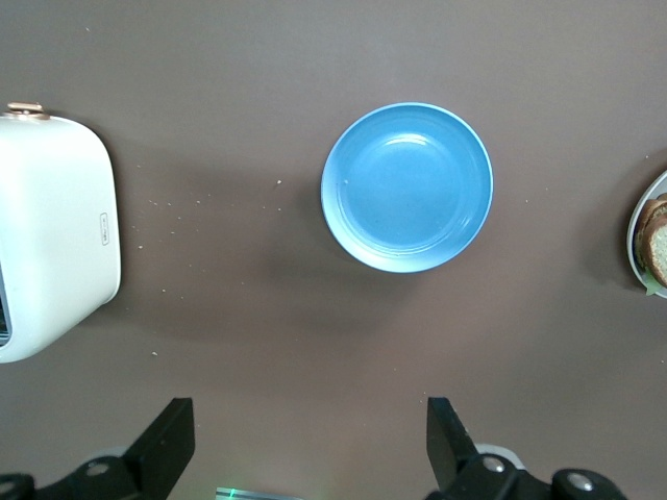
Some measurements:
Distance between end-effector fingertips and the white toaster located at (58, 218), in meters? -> Around 0.348 meters
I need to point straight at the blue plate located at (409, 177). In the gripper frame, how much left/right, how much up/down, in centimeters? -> Right 9.5 centimeters / up 12.5 centimeters
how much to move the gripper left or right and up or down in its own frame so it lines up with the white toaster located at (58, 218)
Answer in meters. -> Left 0.255 meters / up 0.077 meters
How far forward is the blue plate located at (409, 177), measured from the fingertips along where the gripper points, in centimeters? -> Around 32.5 centimeters
